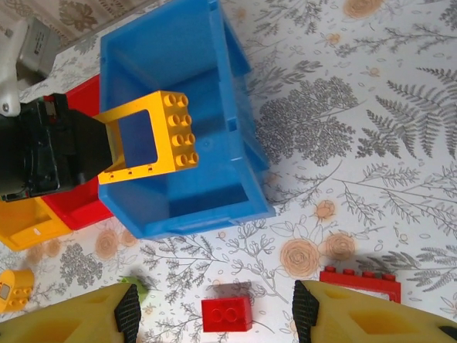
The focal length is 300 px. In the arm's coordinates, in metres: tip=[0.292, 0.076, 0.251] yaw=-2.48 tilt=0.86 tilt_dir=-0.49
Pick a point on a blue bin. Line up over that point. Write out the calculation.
Blue bin: at (183, 47)
Spot straight below the gripper: (315, 284)
Gap right in the picture ≈ -0.109 m
Gap up in the picture ≈ 0.271 m
Picture right, in the arm's axes = (cos(yaw), sin(yaw)) = (cos(-2.48), sin(-2.48)) = (-0.789, -0.614)
Picture up, in the arm's axes = (-sin(yaw), cos(yaw)) = (0.614, -0.789)
Move = gap right × picture right + gap up × picture up = -0.109 × (-0.789, -0.614) + 0.271 × (0.614, -0.789) = (0.252, -0.147) m
New position = tip + move = (0.292, 0.076) + (0.252, -0.147) = (0.544, -0.071) m
Distance to move = √(0.252² + (-0.147)²) = 0.292 m
Lined up already (within 0.02 m)? 0.292 ≥ 0.02, so no
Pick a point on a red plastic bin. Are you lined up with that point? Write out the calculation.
Red plastic bin: at (79, 207)
Spot straight below the gripper: (315, 284)
Gap right in the picture ≈ -0.308 m
Gap up in the picture ≈ 0.109 m
Picture right, in the arm's axes = (cos(yaw), sin(yaw)) = (cos(-2.48), sin(-2.48)) = (-0.789, -0.614)
Picture up, in the arm's axes = (-sin(yaw), cos(yaw)) = (0.614, -0.789)
Move = gap right × picture right + gap up × picture up = -0.308 × (-0.789, -0.614) + 0.109 × (0.614, -0.789) = (0.310, 0.103) m
New position = tip + move = (0.292, 0.076) + (0.310, 0.103) = (0.602, 0.179) m
Distance to move = √(0.310² + 0.103²) = 0.327 m
Lined up (within 0.02 m)? 0.327 ≥ 0.02, so no
